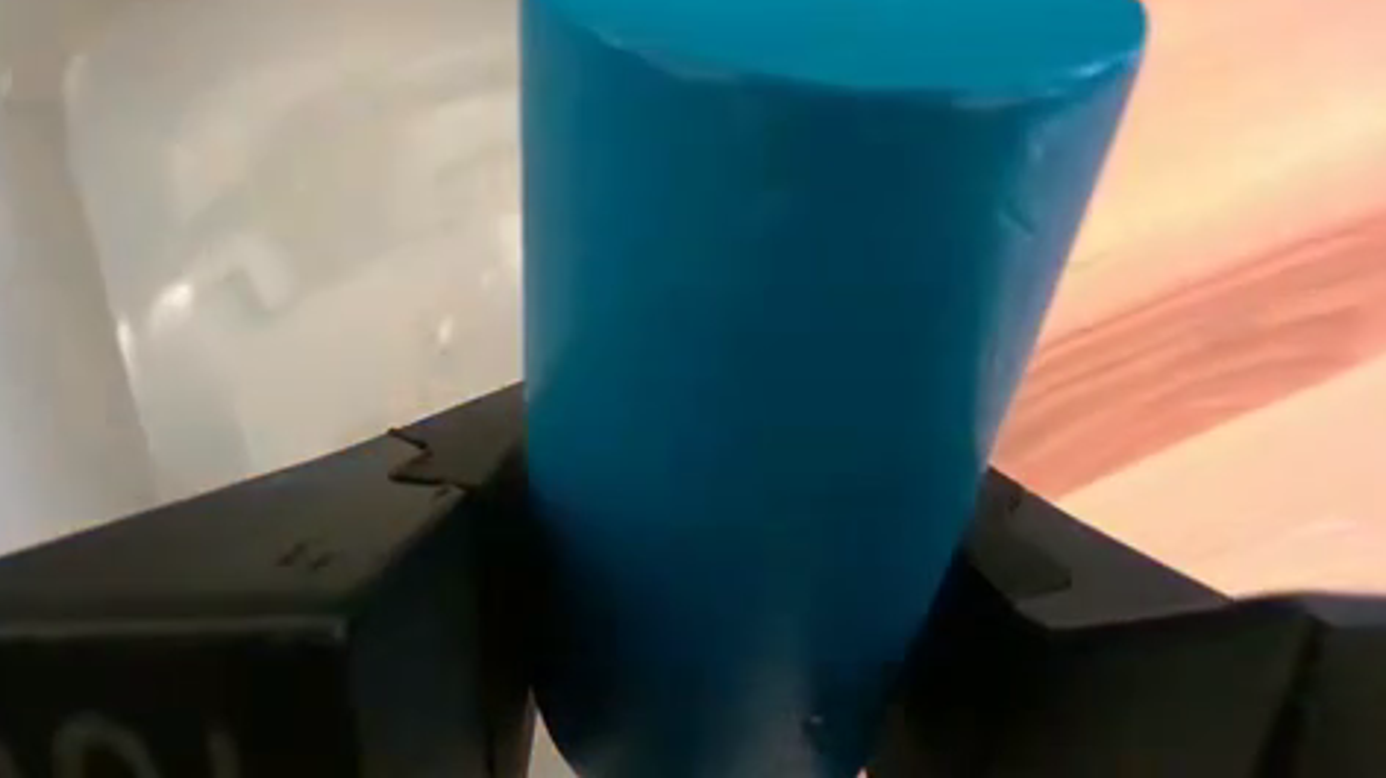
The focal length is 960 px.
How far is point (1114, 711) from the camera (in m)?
0.048
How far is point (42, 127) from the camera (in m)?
0.190
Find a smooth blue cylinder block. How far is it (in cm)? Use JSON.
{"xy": [826, 68], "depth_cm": 4.8}
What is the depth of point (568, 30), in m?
0.053
